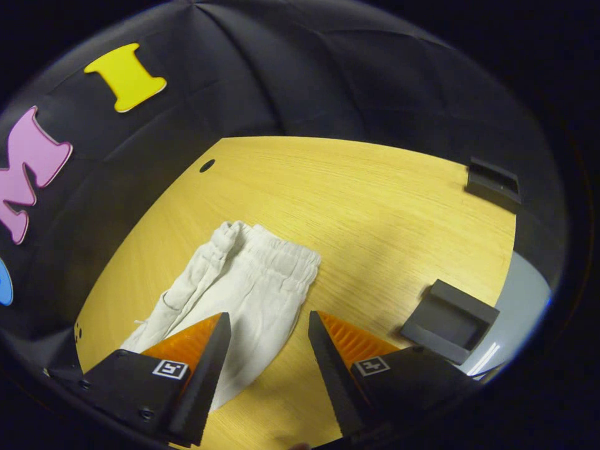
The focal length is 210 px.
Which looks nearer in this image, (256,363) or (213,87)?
(256,363)

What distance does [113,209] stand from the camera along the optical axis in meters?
0.374

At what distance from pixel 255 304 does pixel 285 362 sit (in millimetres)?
74

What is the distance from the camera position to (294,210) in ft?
0.858

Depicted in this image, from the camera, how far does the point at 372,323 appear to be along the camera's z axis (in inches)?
5.74

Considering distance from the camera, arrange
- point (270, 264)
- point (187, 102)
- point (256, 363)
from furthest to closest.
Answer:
point (187, 102)
point (270, 264)
point (256, 363)

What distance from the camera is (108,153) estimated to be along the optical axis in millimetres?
296

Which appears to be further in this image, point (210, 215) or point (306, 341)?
point (210, 215)

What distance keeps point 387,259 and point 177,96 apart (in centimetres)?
64.6

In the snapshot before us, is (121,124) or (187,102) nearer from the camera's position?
(121,124)

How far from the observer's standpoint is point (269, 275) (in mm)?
198

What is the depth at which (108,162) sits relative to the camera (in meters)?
0.308

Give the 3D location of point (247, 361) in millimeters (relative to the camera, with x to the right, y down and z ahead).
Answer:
(-41, 142, 138)

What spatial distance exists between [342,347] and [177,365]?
0.264 feet

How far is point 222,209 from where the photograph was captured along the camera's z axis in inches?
12.83

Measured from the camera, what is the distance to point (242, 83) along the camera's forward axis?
50.4 cm

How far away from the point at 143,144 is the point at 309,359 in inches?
24.40

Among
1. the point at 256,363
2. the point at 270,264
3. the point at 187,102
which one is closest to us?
the point at 256,363

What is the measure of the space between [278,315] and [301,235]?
10.6 centimetres

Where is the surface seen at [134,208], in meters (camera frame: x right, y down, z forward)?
(-0.474, -0.060, 0.433)

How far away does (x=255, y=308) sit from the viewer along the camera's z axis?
0.176 metres

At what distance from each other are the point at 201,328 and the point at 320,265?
13.2cm

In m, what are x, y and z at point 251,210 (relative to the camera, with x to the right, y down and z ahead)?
(-0.073, -0.025, 0.295)
